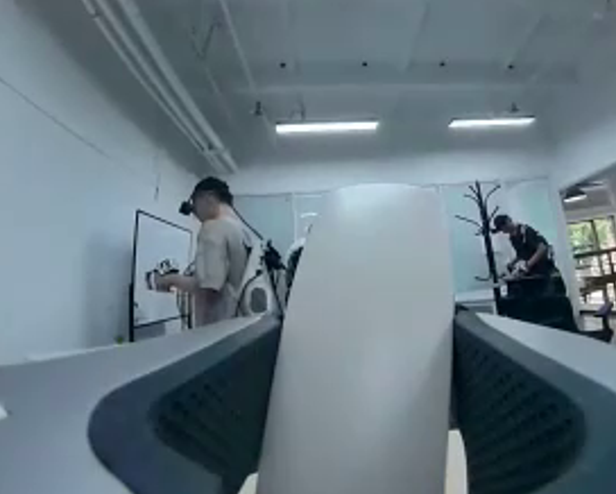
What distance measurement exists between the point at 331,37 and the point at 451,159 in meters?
2.657

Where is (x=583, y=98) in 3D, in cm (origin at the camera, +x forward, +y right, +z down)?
(355.8, 391.7, -193.2)

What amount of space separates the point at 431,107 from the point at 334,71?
1735 millimetres

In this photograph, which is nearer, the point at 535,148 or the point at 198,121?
the point at 198,121

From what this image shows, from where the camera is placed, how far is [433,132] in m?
4.781

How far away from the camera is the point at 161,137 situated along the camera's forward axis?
366.0 centimetres

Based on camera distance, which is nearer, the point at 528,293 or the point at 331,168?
the point at 528,293

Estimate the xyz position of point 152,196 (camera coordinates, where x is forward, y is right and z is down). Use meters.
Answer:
(3.516, -1.629, -0.472)

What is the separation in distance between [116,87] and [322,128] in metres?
2.151

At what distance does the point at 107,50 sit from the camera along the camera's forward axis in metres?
2.522

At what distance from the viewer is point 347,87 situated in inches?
154.33

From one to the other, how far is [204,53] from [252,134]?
1902 millimetres

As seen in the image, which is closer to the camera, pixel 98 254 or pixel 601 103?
pixel 98 254

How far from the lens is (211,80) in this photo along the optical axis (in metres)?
3.375

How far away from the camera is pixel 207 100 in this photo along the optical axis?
13.867 feet

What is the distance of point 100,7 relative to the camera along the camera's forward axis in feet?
5.518

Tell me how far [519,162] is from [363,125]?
2919mm

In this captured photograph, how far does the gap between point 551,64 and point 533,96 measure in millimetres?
695

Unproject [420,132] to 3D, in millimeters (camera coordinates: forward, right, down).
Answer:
(4800, 1699, -1710)

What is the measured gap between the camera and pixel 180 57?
345.3 centimetres

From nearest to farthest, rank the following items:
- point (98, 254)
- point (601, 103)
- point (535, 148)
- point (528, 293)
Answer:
point (528, 293) → point (98, 254) → point (601, 103) → point (535, 148)

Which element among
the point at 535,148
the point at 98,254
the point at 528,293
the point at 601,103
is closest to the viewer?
the point at 528,293

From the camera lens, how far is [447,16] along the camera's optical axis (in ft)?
9.317
